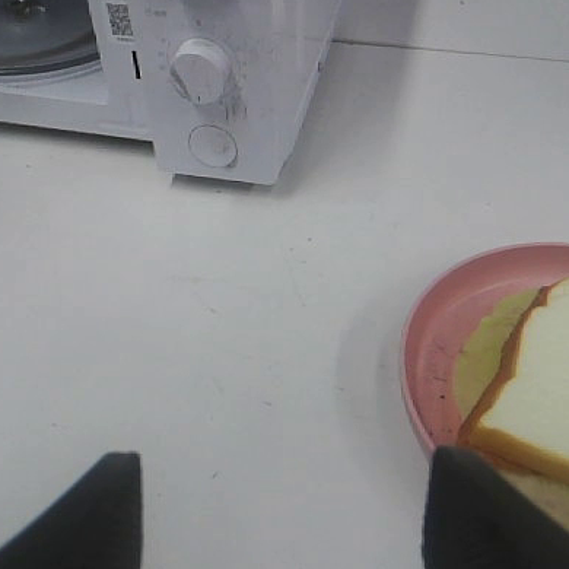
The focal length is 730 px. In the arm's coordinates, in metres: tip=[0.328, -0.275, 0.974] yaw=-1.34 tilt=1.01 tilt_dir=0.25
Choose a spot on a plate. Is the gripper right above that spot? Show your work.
Plate: at (436, 320)
Where the gripper would land: below the image
Error right in the image: about 0.097 m
Error up in the image: about 0.220 m
Image right, in the arm's axes = (cos(yaw), sin(yaw)) = (cos(-1.34), sin(-1.34)) = (0.229, -0.973)
Image up, in the arm's axes = (-sin(yaw), cos(yaw)) = (0.973, 0.229)
Move = error right * image right + error up * image up = 0.097 * (0.229, -0.973) + 0.220 * (0.973, 0.229) = (0.236, -0.044) m
Goal = tip + move = (0.328, -0.275) + (0.236, -0.044) = (0.564, -0.319) m
Distance to move = sqrt(0.236^2 + (-0.044)^2) = 0.240 m
Lined up (within 0.02 m)? 0.240 >= 0.02, so no
